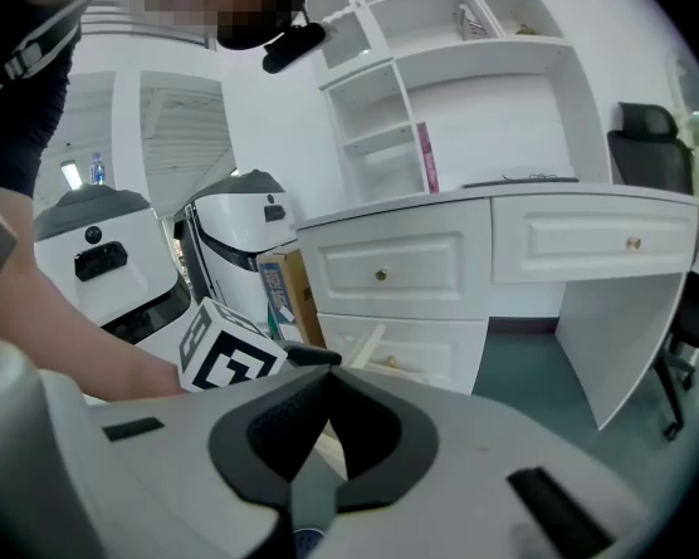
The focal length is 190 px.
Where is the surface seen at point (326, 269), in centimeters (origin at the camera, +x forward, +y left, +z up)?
(42.9, 5.3, 2.3)

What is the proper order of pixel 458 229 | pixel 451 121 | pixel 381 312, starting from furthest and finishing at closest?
pixel 451 121, pixel 381 312, pixel 458 229

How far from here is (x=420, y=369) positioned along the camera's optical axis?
0.43 metres

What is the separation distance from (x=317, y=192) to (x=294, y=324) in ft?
2.74

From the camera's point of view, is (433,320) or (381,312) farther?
(381,312)

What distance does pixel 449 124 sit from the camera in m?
0.66

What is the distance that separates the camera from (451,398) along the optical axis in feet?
0.22

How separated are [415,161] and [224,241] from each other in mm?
983

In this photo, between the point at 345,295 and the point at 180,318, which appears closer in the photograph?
the point at 345,295

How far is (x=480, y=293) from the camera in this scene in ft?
1.02

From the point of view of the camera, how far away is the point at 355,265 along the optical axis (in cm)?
39.2

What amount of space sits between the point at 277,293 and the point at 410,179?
78.6 centimetres

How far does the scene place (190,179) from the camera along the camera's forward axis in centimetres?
327.5

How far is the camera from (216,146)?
2.54 meters

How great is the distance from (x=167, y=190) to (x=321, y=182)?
5.12 m

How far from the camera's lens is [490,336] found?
971 mm

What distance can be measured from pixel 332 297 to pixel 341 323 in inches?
2.96

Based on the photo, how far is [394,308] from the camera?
395 mm

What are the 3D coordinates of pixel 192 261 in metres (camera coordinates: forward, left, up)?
(0.874, 0.896, 0.094)

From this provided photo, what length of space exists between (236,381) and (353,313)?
33.3cm

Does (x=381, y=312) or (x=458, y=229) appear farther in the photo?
(x=381, y=312)

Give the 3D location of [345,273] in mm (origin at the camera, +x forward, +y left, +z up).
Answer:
(409, 9, 14)

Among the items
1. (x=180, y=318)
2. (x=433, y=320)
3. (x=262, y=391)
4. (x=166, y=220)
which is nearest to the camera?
(x=262, y=391)
